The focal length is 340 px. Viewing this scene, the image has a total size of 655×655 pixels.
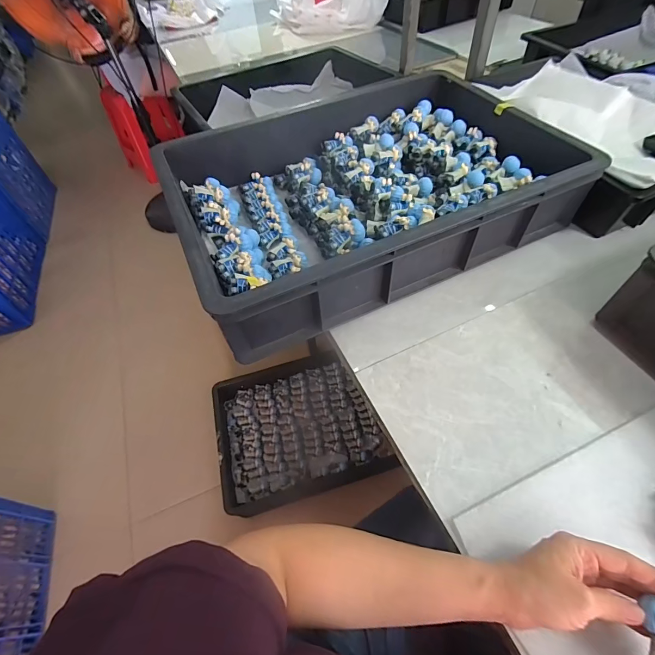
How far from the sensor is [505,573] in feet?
0.900

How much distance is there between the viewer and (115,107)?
6.650 ft

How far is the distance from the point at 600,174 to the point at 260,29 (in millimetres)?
2439

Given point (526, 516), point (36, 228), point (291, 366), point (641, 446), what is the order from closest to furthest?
point (526, 516) → point (641, 446) → point (291, 366) → point (36, 228)

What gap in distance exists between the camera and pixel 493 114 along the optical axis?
0.612 meters

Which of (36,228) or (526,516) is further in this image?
(36,228)

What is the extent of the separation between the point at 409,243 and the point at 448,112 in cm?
42.6

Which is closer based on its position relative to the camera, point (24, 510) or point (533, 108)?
point (533, 108)

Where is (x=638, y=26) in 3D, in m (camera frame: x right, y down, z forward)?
(0.883, -0.854, 0.978)

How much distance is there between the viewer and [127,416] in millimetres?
1284

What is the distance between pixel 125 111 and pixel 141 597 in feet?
8.403

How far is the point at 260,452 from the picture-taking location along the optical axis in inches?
43.09

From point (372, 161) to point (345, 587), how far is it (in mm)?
600

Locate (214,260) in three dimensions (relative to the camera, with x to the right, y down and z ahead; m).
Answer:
(-0.162, -0.097, 0.496)

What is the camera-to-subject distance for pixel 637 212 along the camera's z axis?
0.548 m

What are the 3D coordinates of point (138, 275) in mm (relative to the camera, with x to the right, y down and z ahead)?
(-934, -260, 1710)

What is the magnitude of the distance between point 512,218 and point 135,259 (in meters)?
1.798

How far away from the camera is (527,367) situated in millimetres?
437

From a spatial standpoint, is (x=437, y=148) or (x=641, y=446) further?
(x=437, y=148)

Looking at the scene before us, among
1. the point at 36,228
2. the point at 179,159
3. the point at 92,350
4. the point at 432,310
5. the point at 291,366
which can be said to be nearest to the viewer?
the point at 432,310

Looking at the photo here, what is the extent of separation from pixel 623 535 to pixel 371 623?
0.821 ft

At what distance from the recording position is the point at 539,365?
17.23 inches

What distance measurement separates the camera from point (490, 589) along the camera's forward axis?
272 millimetres
